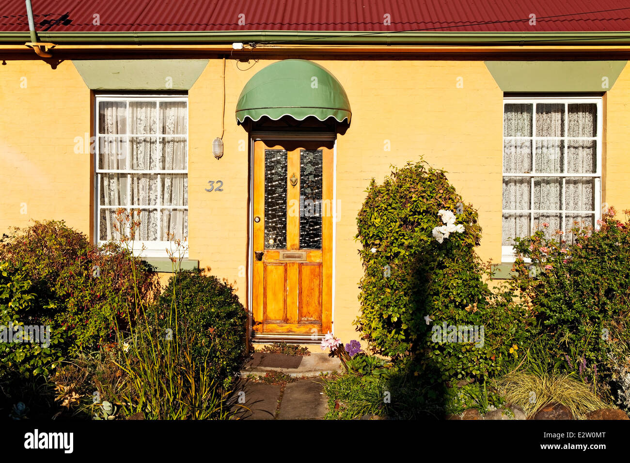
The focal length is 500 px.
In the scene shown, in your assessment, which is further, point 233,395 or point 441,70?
point 441,70

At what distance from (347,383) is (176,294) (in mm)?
2069

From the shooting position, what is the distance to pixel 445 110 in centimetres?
614

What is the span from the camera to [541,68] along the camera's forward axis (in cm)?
607

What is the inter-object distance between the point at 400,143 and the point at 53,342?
4368mm

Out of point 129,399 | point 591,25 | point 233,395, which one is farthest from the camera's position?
point 591,25

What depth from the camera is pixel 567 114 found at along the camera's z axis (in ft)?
20.6

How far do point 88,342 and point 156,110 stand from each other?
303cm

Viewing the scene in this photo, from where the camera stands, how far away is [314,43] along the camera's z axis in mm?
5984

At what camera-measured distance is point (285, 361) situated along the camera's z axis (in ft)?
19.6

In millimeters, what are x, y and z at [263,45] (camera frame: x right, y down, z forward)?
(-624, -2268, 6051)

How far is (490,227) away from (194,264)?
145 inches

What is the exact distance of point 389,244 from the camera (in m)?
5.36

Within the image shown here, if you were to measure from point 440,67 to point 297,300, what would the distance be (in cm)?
345

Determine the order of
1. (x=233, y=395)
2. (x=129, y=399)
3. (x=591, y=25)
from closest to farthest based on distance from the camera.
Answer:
1. (x=129, y=399)
2. (x=233, y=395)
3. (x=591, y=25)

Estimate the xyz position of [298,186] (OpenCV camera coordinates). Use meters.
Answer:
(-0.22, -0.58, 6.42)

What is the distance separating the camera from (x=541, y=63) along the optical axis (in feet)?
19.9

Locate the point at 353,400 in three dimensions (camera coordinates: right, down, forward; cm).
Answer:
(36, 160, 470)

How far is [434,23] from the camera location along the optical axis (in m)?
6.14

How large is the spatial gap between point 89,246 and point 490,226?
481cm

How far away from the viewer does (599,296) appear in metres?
4.86

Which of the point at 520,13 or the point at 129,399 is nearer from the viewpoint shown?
the point at 129,399

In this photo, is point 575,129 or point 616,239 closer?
point 616,239
